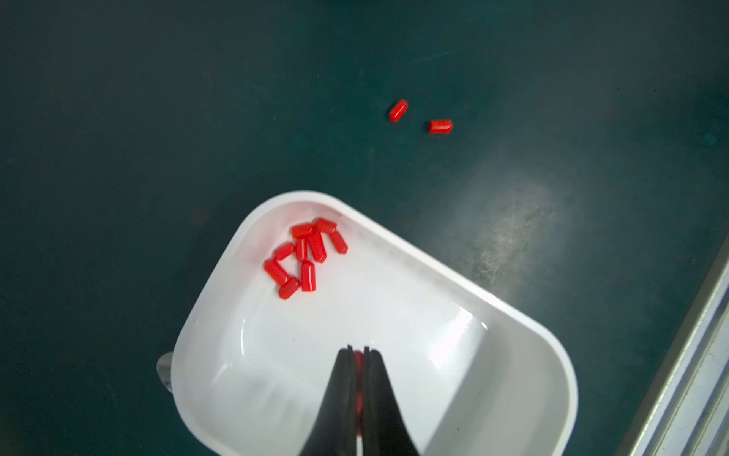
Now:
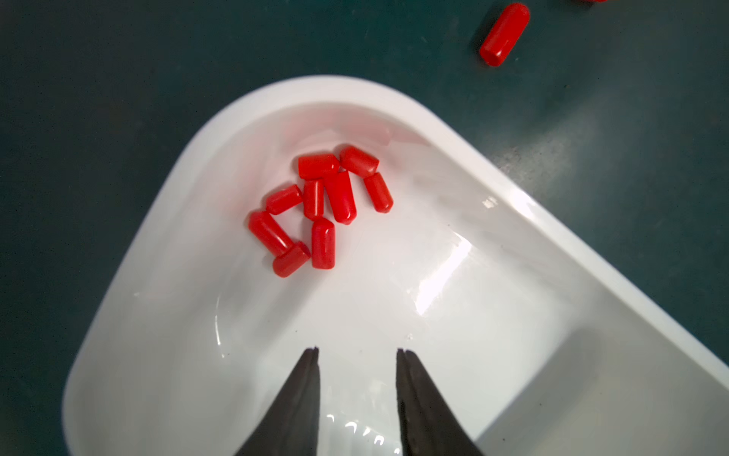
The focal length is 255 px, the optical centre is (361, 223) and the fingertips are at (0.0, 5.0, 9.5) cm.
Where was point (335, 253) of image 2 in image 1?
[315, 281]
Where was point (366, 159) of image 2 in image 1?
[329, 224]
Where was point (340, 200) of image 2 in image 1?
[317, 248]
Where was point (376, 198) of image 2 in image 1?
[337, 245]
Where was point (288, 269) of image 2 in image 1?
[288, 293]
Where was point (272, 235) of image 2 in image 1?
[277, 273]
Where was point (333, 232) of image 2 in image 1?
[314, 268]
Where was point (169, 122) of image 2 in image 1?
[223, 215]
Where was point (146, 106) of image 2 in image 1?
[212, 208]
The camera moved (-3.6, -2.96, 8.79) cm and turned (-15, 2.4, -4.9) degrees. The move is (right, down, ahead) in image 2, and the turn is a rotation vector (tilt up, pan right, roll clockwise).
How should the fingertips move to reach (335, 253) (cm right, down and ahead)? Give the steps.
Same point in image 1: (315, 281)
Lens distortion: small, but non-square pixels can throw off triangulation
Depth ~ 13.3 cm
Right of the camera ~ -1.4 cm
Down from the camera ~ 1.4 cm
From the fingertips = (right, down, depth) - fingertips = (-1.4, 1.4, 13.3) - (0.0, 5.0, 9.5) = (-1.4, -3.6, 3.8) cm
Between the fingers? no
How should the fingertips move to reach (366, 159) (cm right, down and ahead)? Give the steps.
Same point in image 1: (329, 224)
Lens distortion: small
Corrected for the turn = (329, 224) rotated by (15, -2.4, 4.9) degrees = (320, 152)
Disparity in x = 320 - 366 = -46 px
Pixels from centre = 320 - 361 = -41 px
Depth = (focal length * move right - pixels from centre * move ahead) / disparity = (255 * (-3.6) - (-41) * 8.79) / (-46) = (-918 - (-360.39)) / (-46) = -557.61 / (-46) = 12.1 cm
Right of the camera ~ 0.2 cm
Down from the camera ~ -2.8 cm
From the fingertips = (right, down, depth) - fingertips = (0.2, -2.8, 12.1) - (0.0, 5.0, 9.5) = (0.2, -7.8, 2.6) cm
Between the fingers? no
